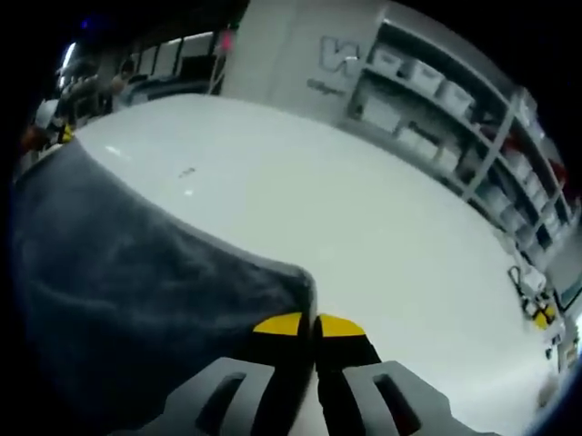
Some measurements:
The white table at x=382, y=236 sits 22 centimeters from the camera.
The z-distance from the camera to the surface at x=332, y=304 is 13 centimeters.
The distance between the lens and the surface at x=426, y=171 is 213 centimeters.
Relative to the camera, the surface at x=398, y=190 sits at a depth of 35 centimeters.
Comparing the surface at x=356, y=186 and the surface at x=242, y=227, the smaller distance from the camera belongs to the surface at x=242, y=227.
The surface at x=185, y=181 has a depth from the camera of 19 centimeters.
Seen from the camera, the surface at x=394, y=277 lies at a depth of 17 centimeters.
